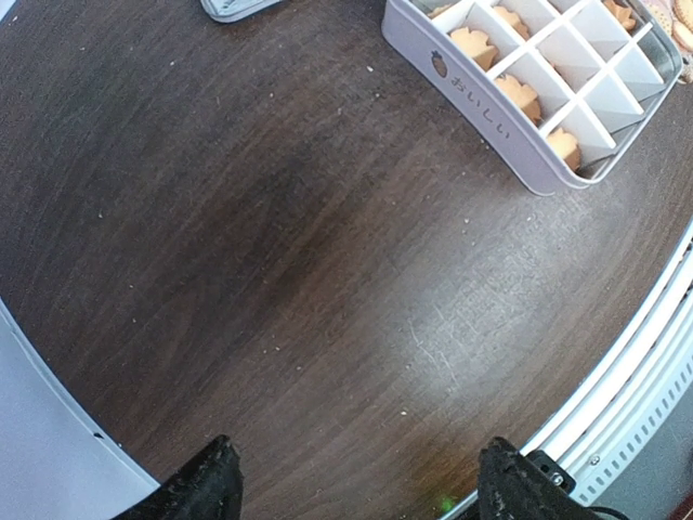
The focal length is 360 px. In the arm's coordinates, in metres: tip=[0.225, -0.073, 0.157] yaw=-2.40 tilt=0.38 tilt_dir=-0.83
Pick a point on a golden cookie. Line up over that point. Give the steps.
Golden cookie: at (472, 42)
Where the gripper would land: (359, 338)
Gap right in the image: about 0.073 m
Gap up in the image: about 0.197 m
Image right, in the arm's axes = (cos(yaw), sin(yaw)) = (cos(-2.40), sin(-2.40)) = (-0.737, -0.675)
Image up, in the arm's axes = (-sin(yaw), cos(yaw)) = (0.675, -0.737)
Move = gap right * image right + gap up * image up = 0.073 * (-0.737, -0.675) + 0.197 * (0.675, -0.737) = (0.079, -0.194) m
Target = tip + move = (0.225, -0.073) + (0.079, -0.194) = (0.304, -0.267) m
Length of the move = sqrt(0.079^2 + (-0.194)^2) = 0.209 m
Lined up before moving (within 0.02 m)? 0.209 >= 0.02, so no
